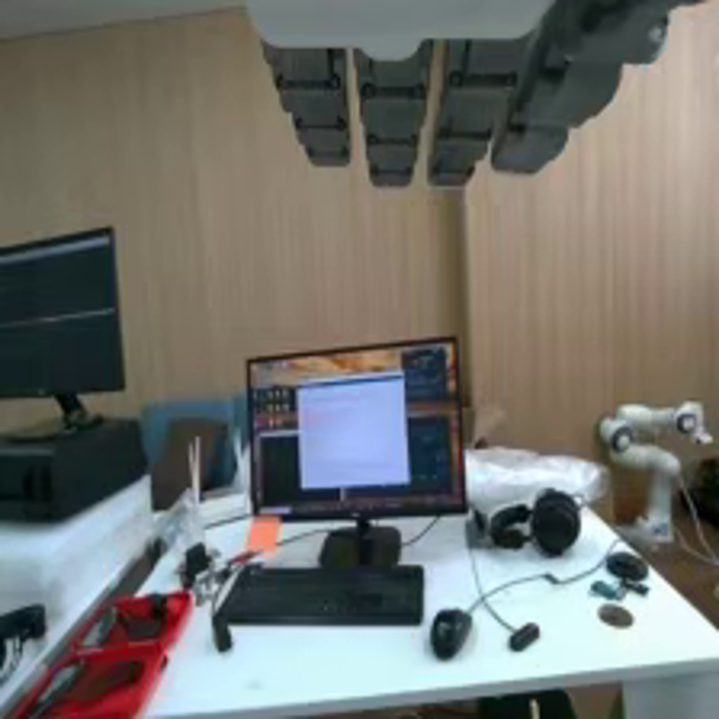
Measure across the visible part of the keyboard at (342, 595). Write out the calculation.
Real size ≈ 43.2 cm
Opposite edges: (229, 595), (422, 595)
Apparent size = 422 − 229 = 193 px
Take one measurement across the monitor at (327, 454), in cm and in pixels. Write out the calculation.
Real size ≈ 52.8 cm
Opposite edges: (250, 458), (459, 449)
Apparent size = √((459 − 250)² + (458 − 449)²) = 209 px
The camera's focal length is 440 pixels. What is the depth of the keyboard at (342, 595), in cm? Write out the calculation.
Depth = focal length × real size ÷ apparent size = 440 × 43.2 ÷ 193 = 98.5 cm
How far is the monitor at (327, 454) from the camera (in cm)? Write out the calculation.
Depth = focal length × real size ÷ apparent size = 440 × 52.8 ÷ 209 = 111.2 cm
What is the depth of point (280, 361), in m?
1.135
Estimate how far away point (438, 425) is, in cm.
107.0
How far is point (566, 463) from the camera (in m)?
1.204
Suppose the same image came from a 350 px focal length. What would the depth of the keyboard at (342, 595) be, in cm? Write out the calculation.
Depth = focal length × real size ÷ apparent size = 350 × 43.2 ÷ 193 = 78.3 cm
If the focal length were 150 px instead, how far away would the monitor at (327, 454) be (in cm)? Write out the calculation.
Depth = focal length × real size ÷ apparent size = 150 × 52.8 ÷ 209 = 37.9 cm
